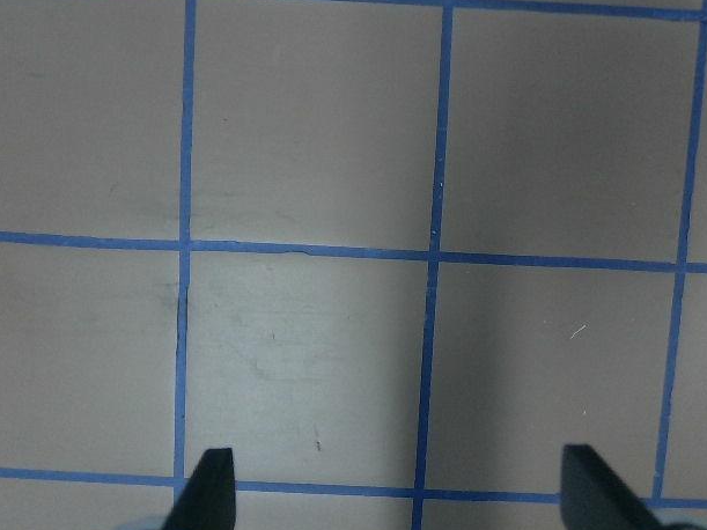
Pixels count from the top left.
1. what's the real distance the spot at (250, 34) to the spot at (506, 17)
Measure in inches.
about 9.5 in
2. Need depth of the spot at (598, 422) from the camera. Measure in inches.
about 20.9 in
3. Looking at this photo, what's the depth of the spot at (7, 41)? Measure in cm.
about 50.1 cm
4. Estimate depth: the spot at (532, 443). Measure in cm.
about 53.3 cm
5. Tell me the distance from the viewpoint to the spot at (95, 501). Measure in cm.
about 53.8 cm
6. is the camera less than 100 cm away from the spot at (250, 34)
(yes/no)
yes
